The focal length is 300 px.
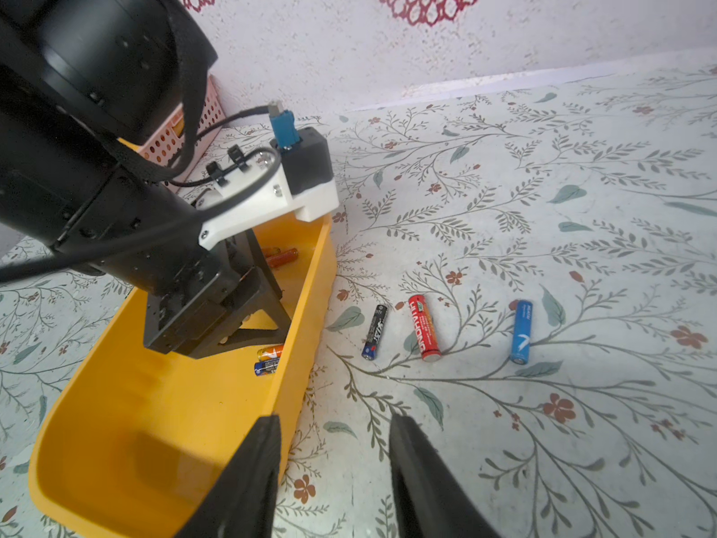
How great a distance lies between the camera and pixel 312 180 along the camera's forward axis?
0.19 metres

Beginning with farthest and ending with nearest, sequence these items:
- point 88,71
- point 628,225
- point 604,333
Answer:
point 628,225
point 604,333
point 88,71

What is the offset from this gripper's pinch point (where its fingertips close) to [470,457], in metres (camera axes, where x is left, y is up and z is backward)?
(-0.073, -0.056, -0.091)

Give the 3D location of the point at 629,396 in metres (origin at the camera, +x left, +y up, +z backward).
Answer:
(-0.157, -0.069, -0.190)

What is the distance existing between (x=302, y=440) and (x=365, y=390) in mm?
55

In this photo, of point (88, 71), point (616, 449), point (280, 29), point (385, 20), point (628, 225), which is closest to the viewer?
point (88, 71)

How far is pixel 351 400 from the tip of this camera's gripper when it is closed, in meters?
0.13

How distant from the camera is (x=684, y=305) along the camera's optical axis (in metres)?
0.21

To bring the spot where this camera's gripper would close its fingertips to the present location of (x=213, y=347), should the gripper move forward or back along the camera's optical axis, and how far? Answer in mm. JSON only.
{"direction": "forward", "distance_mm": 93}

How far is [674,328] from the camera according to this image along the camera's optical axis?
0.21 metres

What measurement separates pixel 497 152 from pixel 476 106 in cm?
10.3

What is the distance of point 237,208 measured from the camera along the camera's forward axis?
0.18 meters

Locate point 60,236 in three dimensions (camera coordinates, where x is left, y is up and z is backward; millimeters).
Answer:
(144, 14, -133)

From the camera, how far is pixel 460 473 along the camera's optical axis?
183mm

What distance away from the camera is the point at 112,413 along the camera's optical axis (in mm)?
218

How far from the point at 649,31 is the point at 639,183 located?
235mm

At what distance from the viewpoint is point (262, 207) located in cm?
18.2

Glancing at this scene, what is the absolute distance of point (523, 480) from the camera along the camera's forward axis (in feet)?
0.58

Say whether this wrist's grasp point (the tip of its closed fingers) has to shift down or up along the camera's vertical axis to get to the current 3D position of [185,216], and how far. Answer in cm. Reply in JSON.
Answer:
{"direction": "up", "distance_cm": 7.7}

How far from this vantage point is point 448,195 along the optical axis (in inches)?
12.71

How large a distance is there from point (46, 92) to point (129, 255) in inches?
2.87

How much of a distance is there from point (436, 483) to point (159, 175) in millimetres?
172

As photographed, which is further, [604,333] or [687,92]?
[687,92]

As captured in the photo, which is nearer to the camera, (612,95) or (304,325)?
(304,325)

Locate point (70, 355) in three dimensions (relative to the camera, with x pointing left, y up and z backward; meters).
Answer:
(0.316, -0.089, -0.305)

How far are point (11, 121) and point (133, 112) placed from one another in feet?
0.15

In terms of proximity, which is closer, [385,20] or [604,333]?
[604,333]
